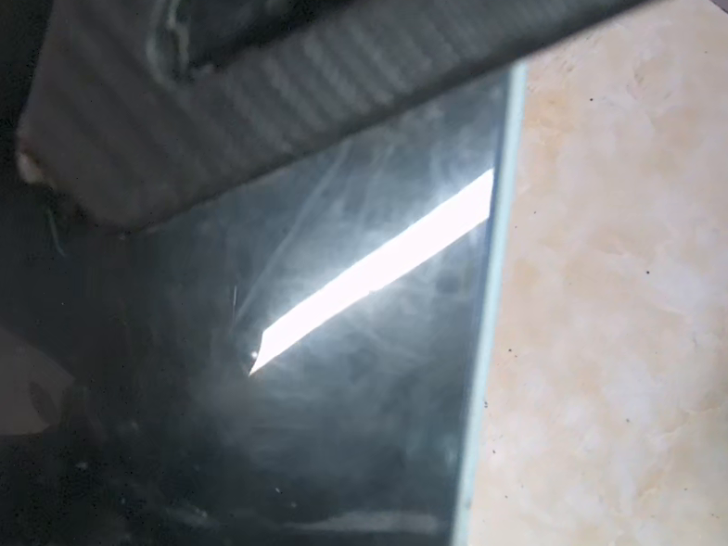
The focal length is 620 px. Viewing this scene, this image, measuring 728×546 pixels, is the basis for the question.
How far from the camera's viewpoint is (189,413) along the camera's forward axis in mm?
78

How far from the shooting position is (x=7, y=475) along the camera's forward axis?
0.07 metres

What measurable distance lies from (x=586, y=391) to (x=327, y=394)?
31.2 cm

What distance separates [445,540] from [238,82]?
0.211 feet

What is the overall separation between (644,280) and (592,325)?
4.7 centimetres

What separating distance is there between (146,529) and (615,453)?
0.33 meters

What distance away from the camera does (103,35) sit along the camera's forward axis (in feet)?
0.19

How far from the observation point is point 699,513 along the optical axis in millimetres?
366

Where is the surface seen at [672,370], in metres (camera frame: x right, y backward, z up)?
(0.155, -0.397, -0.053)

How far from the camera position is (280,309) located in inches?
3.20

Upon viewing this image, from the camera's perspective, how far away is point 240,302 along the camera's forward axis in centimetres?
8.0

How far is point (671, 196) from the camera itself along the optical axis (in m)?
0.45

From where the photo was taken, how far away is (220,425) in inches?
3.12

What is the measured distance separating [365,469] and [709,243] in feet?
1.33

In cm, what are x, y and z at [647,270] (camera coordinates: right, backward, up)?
(14.9, -42.1, -0.3)

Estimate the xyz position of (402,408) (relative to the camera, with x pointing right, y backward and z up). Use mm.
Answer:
(4, -88, -17)

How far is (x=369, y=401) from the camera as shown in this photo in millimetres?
86

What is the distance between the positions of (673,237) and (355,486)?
392mm
